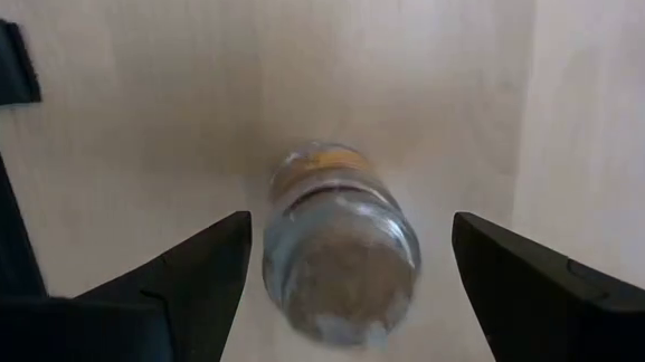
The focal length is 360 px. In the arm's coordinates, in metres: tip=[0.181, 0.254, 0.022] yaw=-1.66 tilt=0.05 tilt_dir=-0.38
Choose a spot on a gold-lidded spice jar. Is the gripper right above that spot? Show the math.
Gold-lidded spice jar: pixel (342, 250)
Going straight down, the gripper lands at: (353, 223)
Gap right in the picture: about -0.006 m
Gap up in the picture: about 0.008 m, after correcting for the viewing angle (in raw pixels, the point is below the landing spot)
Picture right, in the arm's axes = (cos(yaw), sin(yaw)) = (cos(-1.66), sin(-1.66)) = (-0.089, -0.996)
Picture up, in the arm's axes = (-sin(yaw), cos(yaw)) = (0.996, -0.089)
Move = gap right * picture right + gap up * picture up = -0.006 * (-0.089, -0.996) + 0.008 * (0.996, -0.089) = (0.009, 0.005) m
New position = tip + move = (0.181, 0.254) + (0.009, 0.005) = (0.190, 0.259) m
Distance to move = sqrt(0.009^2 + 0.005^2) = 0.010 m
Lined up (within 0.02 m)? 0.010 < 0.02, so yes
